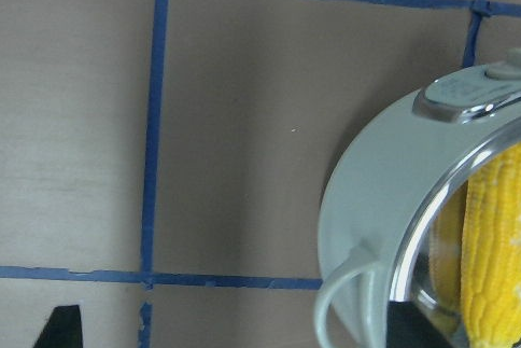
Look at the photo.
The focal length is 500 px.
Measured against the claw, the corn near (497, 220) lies right.
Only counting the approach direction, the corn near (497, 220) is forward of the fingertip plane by 0.166m.
